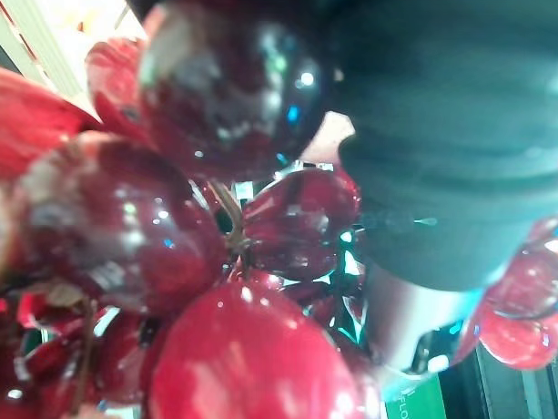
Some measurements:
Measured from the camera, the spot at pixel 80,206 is 7 cm away.
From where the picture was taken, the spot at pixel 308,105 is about 6 cm away.
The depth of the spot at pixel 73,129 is 8 cm.
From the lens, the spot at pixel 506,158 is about 5 cm away.
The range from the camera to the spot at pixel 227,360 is 6 cm.
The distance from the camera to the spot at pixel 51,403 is 7 cm.
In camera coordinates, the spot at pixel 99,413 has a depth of 7 cm.
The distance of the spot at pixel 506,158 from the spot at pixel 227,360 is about 7 cm.
